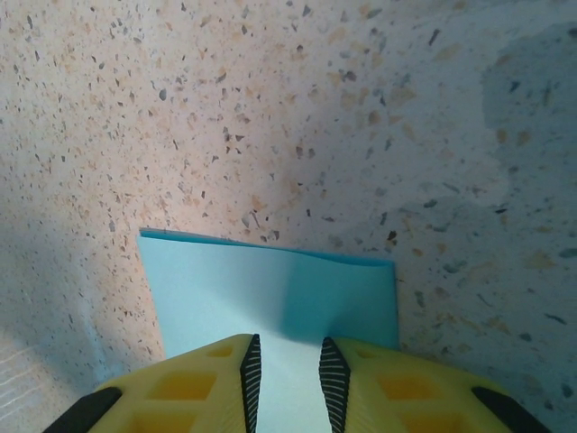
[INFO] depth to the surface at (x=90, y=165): 137 mm
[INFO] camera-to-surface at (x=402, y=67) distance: 65 mm
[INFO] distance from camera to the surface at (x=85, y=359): 193 mm
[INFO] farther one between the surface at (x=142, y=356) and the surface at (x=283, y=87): the surface at (x=142, y=356)
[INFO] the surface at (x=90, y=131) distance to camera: 131 mm
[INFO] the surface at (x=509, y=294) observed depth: 65 mm
